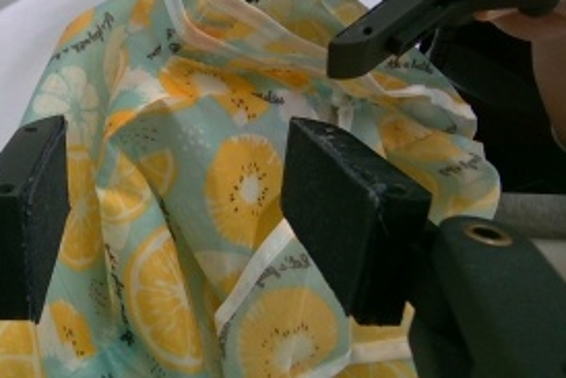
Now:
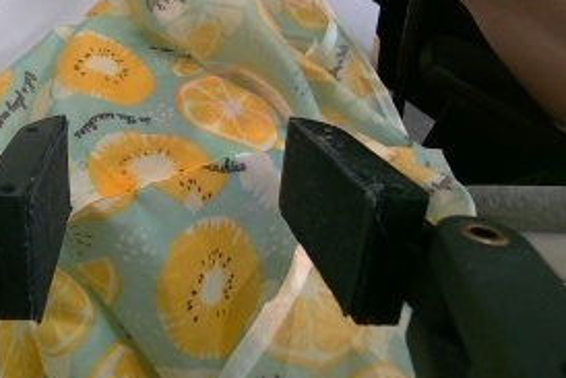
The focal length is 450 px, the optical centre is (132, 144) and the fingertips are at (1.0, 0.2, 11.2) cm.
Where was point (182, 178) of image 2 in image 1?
[234, 97]
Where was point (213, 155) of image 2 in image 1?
[259, 87]
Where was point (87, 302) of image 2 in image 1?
[146, 187]
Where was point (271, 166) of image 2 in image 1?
[306, 105]
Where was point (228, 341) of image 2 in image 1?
[260, 234]
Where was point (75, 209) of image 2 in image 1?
[146, 104]
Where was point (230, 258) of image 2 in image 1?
[265, 174]
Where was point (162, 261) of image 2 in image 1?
[213, 153]
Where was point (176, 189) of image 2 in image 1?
[228, 103]
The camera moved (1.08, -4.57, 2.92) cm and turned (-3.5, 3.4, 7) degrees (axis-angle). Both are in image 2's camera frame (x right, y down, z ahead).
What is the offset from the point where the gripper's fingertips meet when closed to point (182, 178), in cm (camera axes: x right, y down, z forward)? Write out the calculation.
Match in image 1: (234, 97)
Lens distortion: small
With the camera's turn undone = (234, 97) rotated by (3.5, -3.4, -7) degrees = (199, 59)
Parallax in y = 59 - 178 = -119 px
Pixels from centre = 59 - 144 = -85 px
Depth = (focal length * move down - pixels from centre * move ahead) / parallax = (450 * (-4.57) - (-85) * 2.92) / (-119) = (-2056.5 - (-248.2)) / (-119) = -1808.3 / (-119) = 15.2 cm
Right of the camera = (x - centre x) * depth / focal length = (182 - 132) * 15.2 / 450 = 1.7 cm
Down from the camera = (y - centre y) * depth / focal length = (178 - 144) * 15.2 / 450 = 1.1 cm
Offset = (right, down, depth) - fingertips = (1.7, 1.1, 15.2) - (1.0, 0.2, 11.2) = (0.7, 0.9, 4.0) cm
Between the fingers? no
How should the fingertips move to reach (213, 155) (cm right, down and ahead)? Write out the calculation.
Match in image 1: (259, 87)
Lens distortion: small
With the camera's turn undone = (259, 87) rotated by (3.5, -3.4, -7) degrees = (222, 46)
Parallax in y = 46 - 155 = -109 px
Pixels from centre = 46 - 144 = -98 px
Depth = (focal length * move down - pixels from centre * move ahead) / parallax = (450 * (-4.57) - (-98) * 2.92) / (-109) = (-2056.5 - (-286.16)) / (-109) = -1770.34 / (-109) = 16.2 cm
Right of the camera = (x - centre x) * depth / focal length = (213 - 132) * 16.2 / 450 = 2.9 cm
Down from the camera = (y - centre y) * depth / focal length = (155 - 144) * 16.2 / 450 = 0.4 cm
Offset = (right, down, depth) - fingertips = (2.9, 0.4, 16.2) - (1.0, 0.2, 11.2) = (1.9, 0.2, 5.0) cm
Between the fingers? no
